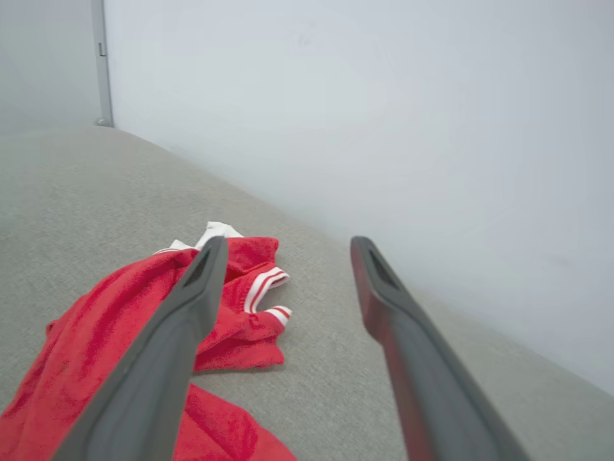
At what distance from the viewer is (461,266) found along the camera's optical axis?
1.921 feet

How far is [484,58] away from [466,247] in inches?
11.90

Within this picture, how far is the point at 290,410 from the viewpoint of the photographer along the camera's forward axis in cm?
25.3

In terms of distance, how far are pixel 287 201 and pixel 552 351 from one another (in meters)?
0.574

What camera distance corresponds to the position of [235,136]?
28.77 inches

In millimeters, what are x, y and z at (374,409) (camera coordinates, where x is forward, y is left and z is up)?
(275, -59, -156)

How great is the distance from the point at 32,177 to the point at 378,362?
0.527 metres

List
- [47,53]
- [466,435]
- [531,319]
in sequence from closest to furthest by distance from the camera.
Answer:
[466,435], [531,319], [47,53]

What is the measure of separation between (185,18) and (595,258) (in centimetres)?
91.2

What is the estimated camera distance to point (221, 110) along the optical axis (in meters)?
0.723

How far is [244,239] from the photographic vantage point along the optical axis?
0.333m

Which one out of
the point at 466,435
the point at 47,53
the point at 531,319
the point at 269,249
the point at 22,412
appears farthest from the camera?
the point at 47,53

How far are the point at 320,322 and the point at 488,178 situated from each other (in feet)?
1.235

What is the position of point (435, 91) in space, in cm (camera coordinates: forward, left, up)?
(50.6, -20.5, 22.2)

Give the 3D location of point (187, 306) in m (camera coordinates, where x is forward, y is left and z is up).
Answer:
(0.079, 0.031, -0.020)

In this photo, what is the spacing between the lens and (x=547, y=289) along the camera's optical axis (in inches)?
20.92

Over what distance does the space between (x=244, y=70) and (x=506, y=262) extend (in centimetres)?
63.2

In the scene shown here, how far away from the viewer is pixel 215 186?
54.4 centimetres

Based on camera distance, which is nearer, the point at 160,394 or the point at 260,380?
the point at 160,394

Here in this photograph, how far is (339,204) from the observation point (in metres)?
0.658

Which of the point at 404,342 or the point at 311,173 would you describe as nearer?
the point at 404,342

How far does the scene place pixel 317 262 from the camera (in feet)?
1.397
